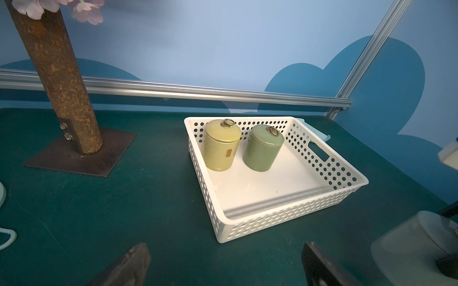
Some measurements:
> would the yellow canister at pixel (223, 132) be more than 2 inches across
yes
> Length of the straight line joining the yellow canister at pixel (223, 132) and the white basket at pixel (252, 200), in inches?
5.6 inches
> What's the z-distance of the white basket at pixel (252, 200) from the camera, in inches?
12.9 inches
